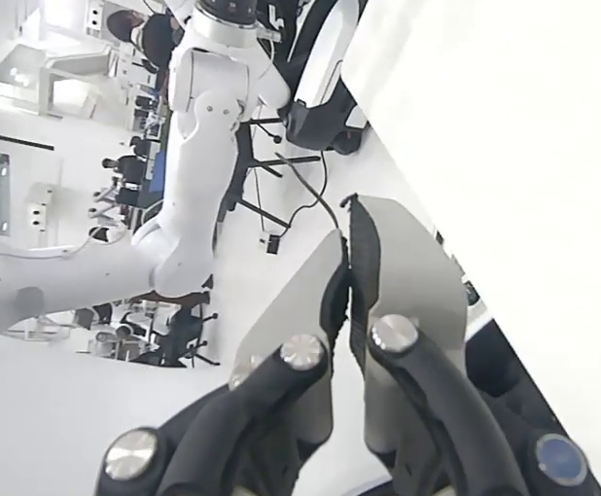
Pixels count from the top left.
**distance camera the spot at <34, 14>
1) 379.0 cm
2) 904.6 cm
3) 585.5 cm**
3

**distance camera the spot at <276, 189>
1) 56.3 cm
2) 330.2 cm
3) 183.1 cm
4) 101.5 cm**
2

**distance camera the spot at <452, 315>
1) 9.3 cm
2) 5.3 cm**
1

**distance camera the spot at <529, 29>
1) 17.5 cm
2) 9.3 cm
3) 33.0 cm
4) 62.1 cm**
3

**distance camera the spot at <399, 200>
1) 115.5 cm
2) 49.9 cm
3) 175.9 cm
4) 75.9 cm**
3

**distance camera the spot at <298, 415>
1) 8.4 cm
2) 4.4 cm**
1

